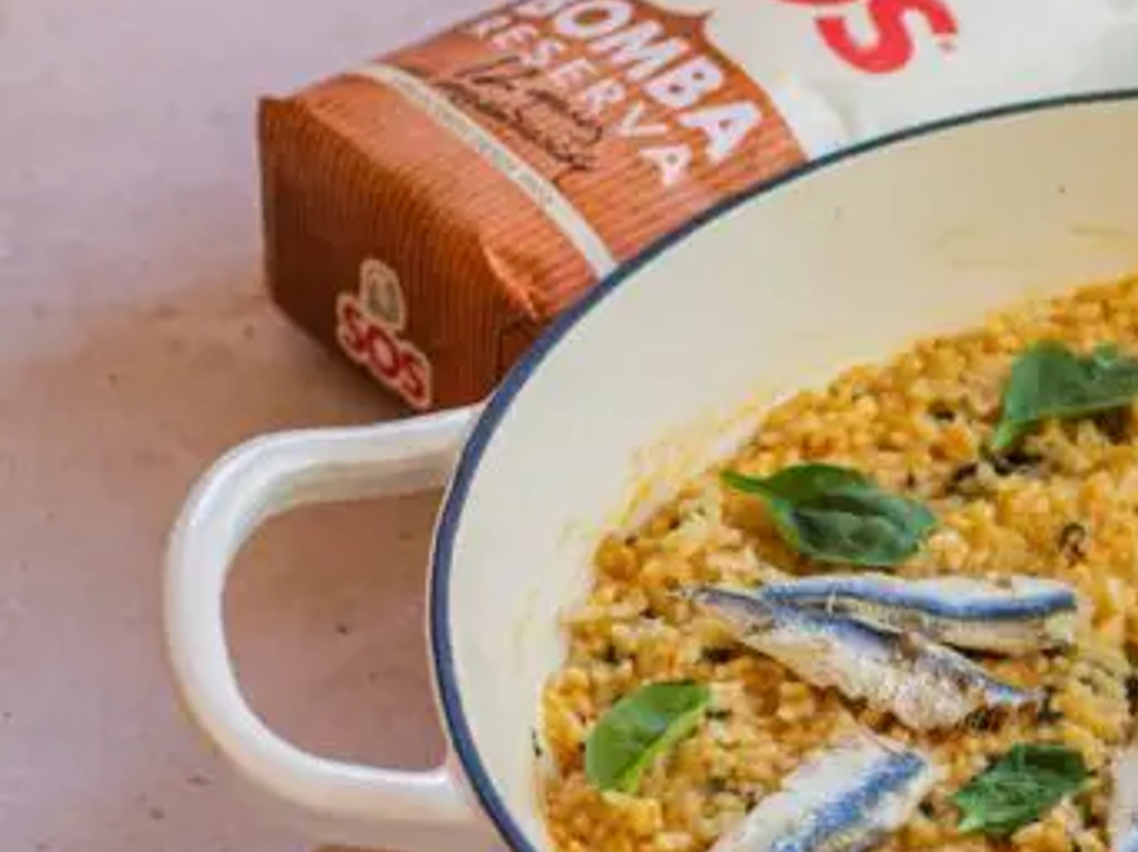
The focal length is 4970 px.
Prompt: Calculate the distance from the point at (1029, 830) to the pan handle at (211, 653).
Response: 15.3 centimetres

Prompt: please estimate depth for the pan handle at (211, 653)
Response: 86.7 centimetres

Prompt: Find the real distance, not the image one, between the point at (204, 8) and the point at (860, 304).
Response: 27.1 centimetres

